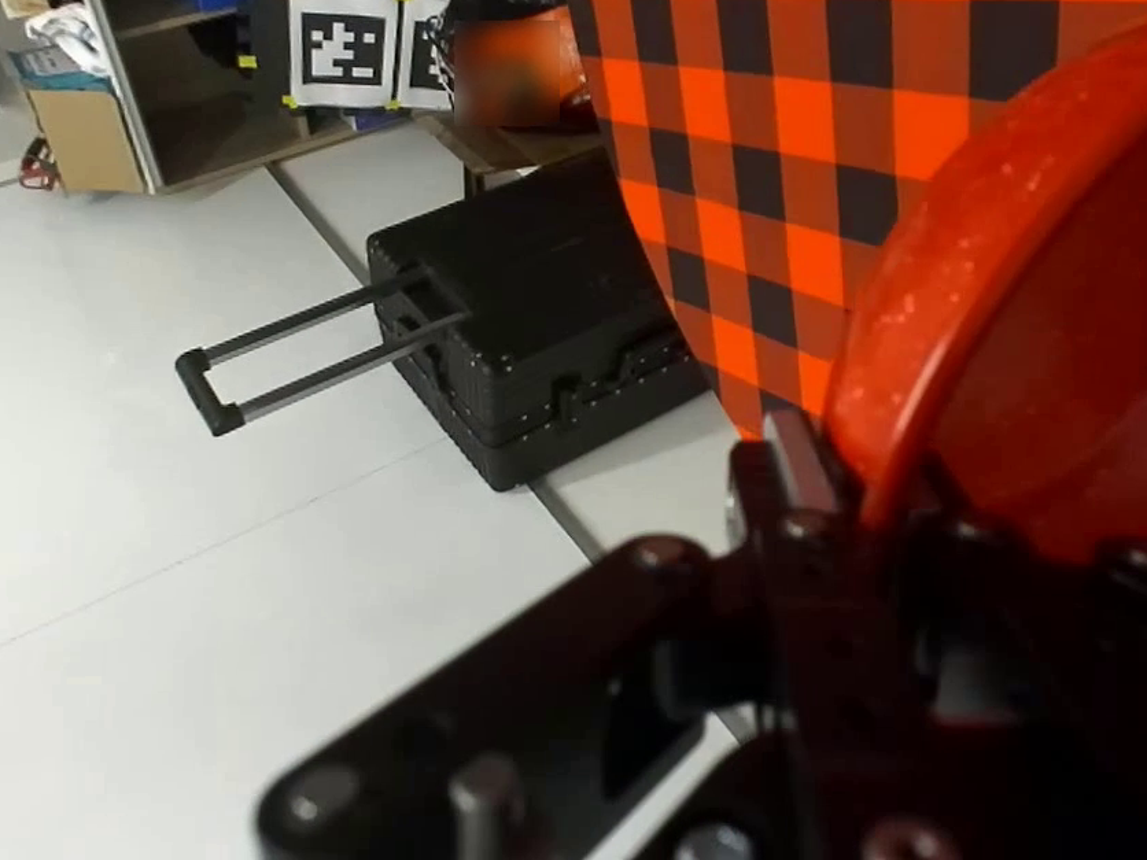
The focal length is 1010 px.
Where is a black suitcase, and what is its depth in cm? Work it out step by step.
Location: (524, 325)
Opposite edges: (376, 232), (491, 487)
Span in pixels = √((491 - 376)² + (487 - 232)²) = 280 px
Actual span ≈ 46.7 cm
Depth = focal length · actual span / span in pixels = 1010 · 46.7 / 280 = 168.5 cm
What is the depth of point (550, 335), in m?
1.549
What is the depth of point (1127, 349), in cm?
21.6
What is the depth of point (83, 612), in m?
1.493
